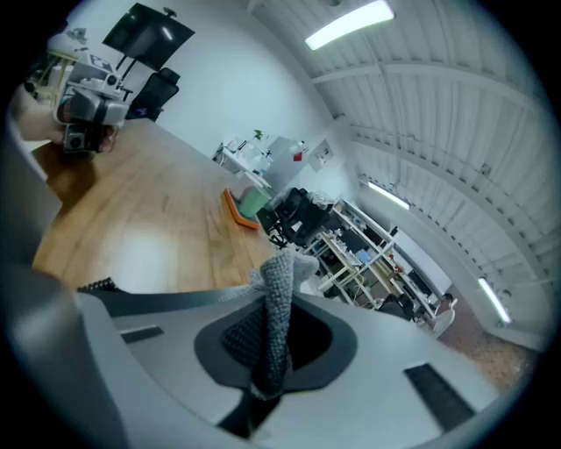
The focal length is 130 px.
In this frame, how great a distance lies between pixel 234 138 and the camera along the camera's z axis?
1818 millimetres

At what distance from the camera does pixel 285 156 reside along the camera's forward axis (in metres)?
1.959

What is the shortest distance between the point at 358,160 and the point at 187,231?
3.807 m

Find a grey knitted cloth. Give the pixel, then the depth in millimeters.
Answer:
(283,268), 93 millimeters

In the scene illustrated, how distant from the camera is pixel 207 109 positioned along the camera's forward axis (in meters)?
1.411

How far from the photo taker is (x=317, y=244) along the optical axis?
3.224 meters

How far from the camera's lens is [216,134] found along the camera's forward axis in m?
1.679

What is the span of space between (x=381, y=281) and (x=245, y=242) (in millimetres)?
2917

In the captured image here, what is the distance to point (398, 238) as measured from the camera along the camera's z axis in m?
2.902

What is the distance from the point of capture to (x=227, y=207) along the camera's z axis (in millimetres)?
380

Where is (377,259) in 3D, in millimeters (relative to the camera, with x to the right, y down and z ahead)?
(2030, 760, 2362)

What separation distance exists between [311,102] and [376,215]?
334.0cm

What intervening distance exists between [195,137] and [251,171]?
1246 millimetres

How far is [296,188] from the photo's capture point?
2765mm

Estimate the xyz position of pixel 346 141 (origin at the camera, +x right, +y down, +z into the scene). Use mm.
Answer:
(1474, -1813, 2497)

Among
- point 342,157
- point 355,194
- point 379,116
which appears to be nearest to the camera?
point 379,116

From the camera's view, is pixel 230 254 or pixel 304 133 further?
pixel 304 133

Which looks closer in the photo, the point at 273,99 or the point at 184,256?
the point at 184,256
